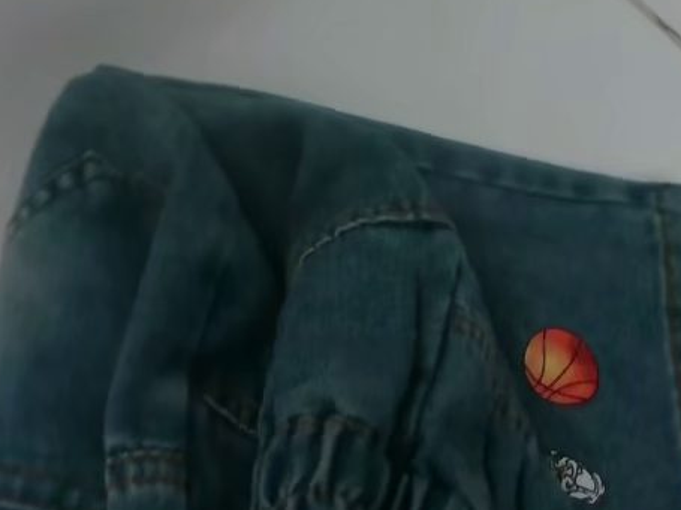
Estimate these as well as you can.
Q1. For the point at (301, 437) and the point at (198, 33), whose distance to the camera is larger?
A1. point at (198, 33)

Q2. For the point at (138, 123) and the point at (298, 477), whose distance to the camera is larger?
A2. point at (138, 123)

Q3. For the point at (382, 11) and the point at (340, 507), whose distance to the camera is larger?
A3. point at (382, 11)

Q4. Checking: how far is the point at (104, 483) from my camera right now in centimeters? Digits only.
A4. 23.8

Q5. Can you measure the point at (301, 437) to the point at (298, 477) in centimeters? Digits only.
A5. 1.1

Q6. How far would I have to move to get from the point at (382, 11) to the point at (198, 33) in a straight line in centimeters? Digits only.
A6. 7.9

